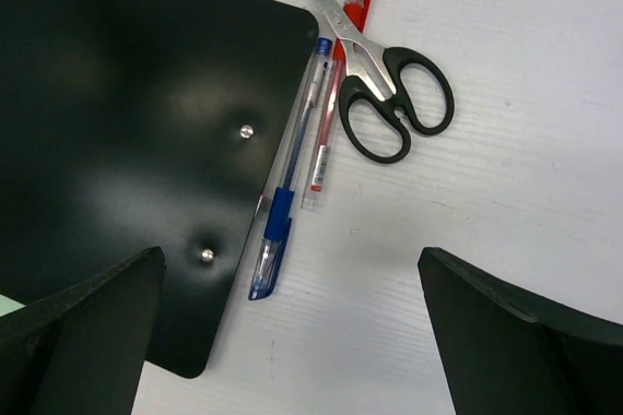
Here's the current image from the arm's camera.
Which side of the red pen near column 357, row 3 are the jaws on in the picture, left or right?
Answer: Left
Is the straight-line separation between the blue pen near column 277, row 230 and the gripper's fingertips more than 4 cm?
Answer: Yes
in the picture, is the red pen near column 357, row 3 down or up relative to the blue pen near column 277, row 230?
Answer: Up
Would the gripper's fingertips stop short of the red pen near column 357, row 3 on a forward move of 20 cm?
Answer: No
